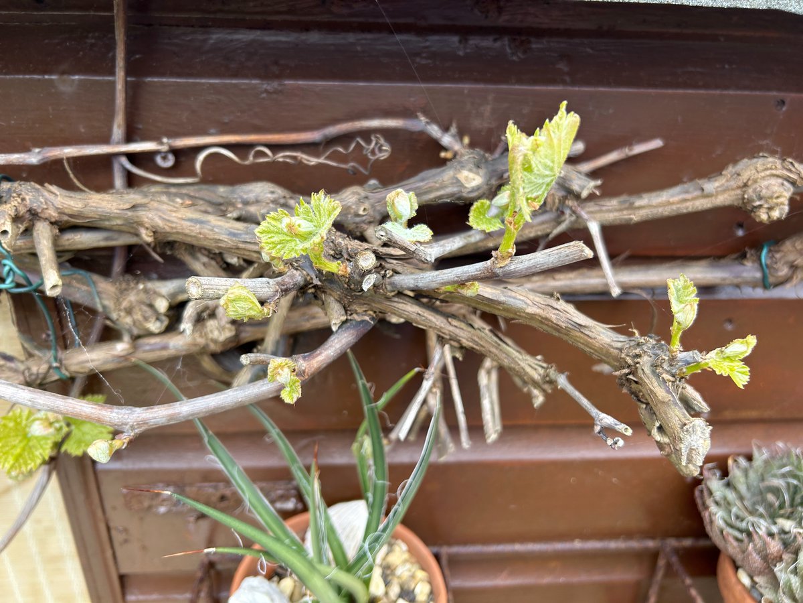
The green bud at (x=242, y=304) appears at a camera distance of 34.9 centimetres.
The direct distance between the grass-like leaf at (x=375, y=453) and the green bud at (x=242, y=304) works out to 20.2 centimetres.
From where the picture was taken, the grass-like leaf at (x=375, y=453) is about 50.6 centimetres away.
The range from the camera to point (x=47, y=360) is 51.4 centimetres.
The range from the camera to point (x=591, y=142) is 51.8 centimetres.
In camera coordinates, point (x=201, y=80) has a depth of 48.9 centimetres.
